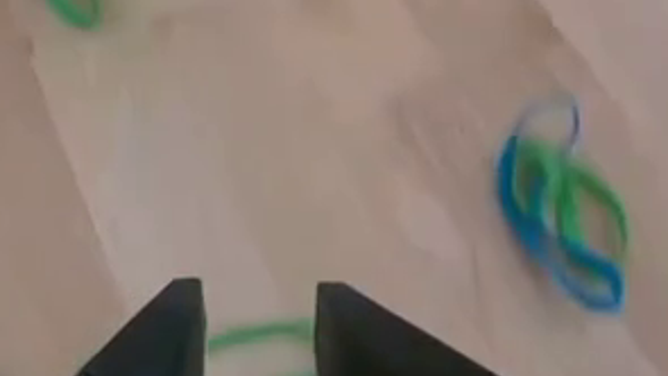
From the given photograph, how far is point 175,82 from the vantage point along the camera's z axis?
26.1cm

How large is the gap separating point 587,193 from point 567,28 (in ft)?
0.232

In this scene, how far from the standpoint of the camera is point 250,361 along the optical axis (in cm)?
22.2

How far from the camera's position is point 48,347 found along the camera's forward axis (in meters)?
0.213

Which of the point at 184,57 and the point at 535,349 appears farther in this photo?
the point at 184,57

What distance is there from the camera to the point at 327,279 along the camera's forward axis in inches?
9.38

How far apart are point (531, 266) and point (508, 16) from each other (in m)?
0.100

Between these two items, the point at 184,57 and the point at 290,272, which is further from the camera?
the point at 184,57

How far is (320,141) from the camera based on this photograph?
25.9 cm

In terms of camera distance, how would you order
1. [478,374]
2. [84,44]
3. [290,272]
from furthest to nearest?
[84,44] > [290,272] > [478,374]

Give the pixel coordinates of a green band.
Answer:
[257,368]

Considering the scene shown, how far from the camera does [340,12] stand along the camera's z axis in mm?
285

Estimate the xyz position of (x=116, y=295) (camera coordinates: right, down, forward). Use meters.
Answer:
(-0.069, 0.034, 0.224)

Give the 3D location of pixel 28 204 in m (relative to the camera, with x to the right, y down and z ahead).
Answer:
(-0.102, 0.006, 0.232)

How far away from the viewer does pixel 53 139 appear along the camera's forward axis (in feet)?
0.800

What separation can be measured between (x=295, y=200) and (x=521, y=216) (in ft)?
0.240

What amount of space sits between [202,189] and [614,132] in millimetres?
146

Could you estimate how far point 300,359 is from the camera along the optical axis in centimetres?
22.5
